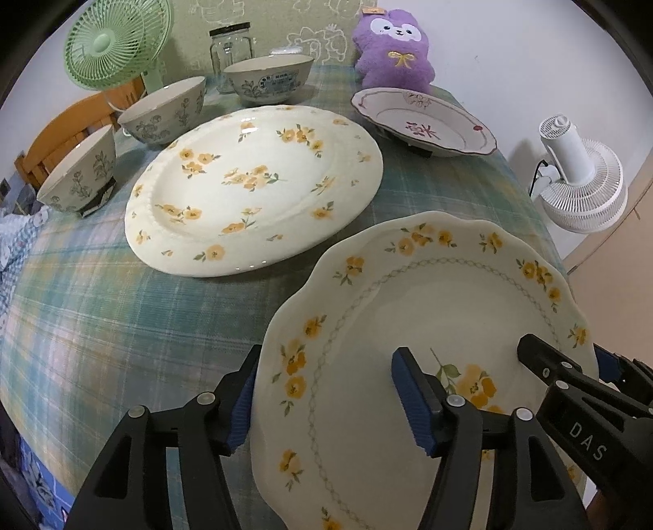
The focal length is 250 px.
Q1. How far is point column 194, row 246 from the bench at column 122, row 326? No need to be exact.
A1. Looks like 3 in.

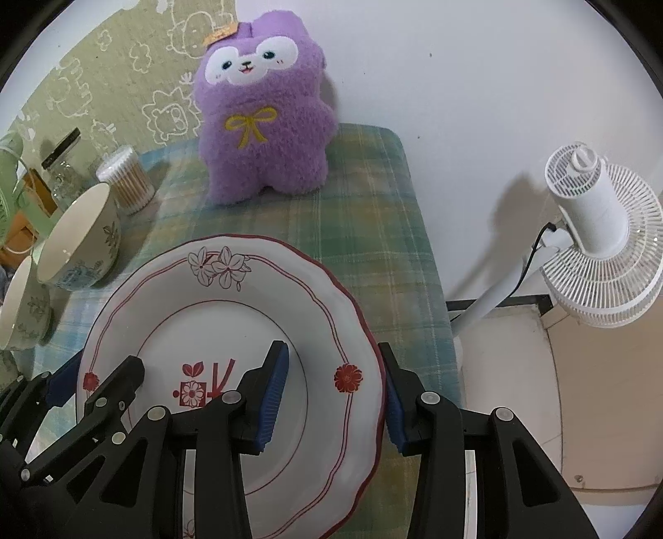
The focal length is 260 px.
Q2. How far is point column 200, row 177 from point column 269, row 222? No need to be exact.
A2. Looks like 5 in.

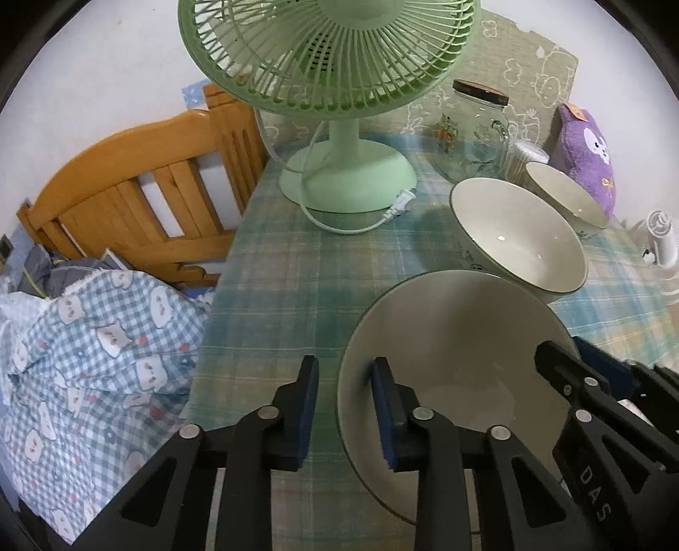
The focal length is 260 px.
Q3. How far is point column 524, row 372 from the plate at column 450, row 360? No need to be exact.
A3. Looks like 2 in.

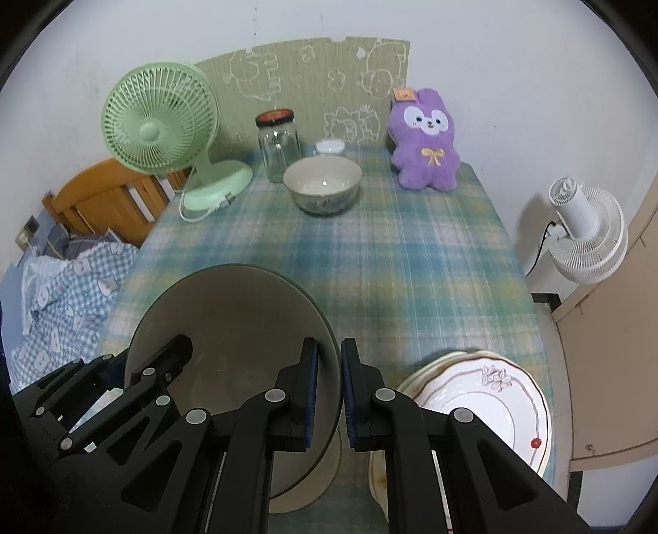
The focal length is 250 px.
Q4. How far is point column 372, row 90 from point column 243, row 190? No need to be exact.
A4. Looks like 13 in.

